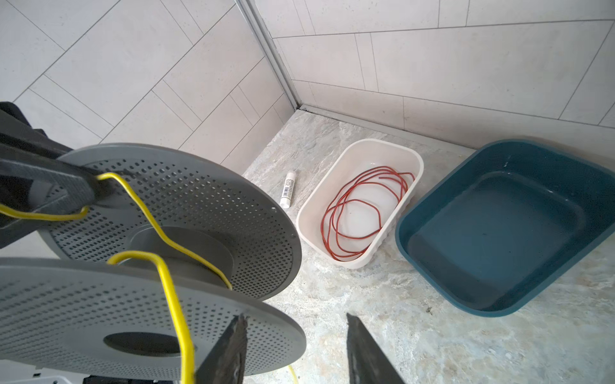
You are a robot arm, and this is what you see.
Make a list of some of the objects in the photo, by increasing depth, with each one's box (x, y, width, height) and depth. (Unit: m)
- gray perforated spool: [31, 144, 270, 156]; 0.132 m
- dark teal plastic bin: [396, 140, 219, 177]; 0.334 m
- red cable: [321, 166, 94, 95]; 0.454 m
- white plastic bin: [297, 139, 127, 129]; 0.484 m
- white tube: [280, 172, 16, 37]; 0.539 m

